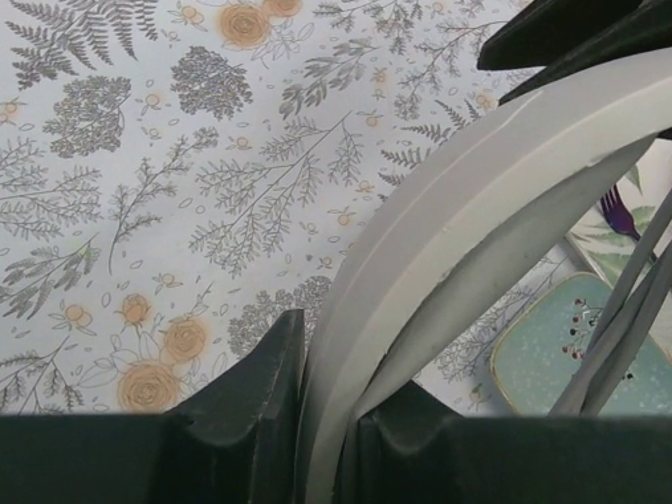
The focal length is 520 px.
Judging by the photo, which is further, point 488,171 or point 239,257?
point 239,257

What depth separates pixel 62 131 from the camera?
36.4 cm

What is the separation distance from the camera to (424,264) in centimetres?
8.3

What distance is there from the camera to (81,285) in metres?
0.346

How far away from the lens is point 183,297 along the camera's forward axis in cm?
36.1

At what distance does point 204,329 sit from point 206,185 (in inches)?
4.16

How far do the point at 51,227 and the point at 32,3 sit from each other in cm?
17.2

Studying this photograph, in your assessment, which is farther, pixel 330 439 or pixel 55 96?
pixel 55 96

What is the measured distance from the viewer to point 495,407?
1.316 feet

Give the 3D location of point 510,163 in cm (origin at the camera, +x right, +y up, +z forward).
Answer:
(2.6, 1.3, 7.9)

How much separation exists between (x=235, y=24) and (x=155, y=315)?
23.7 centimetres

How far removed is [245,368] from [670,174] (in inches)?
20.39

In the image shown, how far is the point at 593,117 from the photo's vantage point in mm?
77

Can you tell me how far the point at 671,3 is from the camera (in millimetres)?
159

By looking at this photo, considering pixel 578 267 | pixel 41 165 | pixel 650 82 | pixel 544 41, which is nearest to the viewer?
pixel 650 82

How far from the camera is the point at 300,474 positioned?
0.091 m

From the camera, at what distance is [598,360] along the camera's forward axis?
0.467ft

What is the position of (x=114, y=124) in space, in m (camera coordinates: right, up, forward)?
(-0.161, 0.093, 0.375)

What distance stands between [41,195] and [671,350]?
51.7cm

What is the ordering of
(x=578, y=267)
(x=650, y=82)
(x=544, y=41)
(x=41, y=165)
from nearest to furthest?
1. (x=650, y=82)
2. (x=544, y=41)
3. (x=41, y=165)
4. (x=578, y=267)

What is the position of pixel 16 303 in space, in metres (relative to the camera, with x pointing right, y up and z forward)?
(-0.209, -0.033, 0.333)

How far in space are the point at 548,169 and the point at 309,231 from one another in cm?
32.0
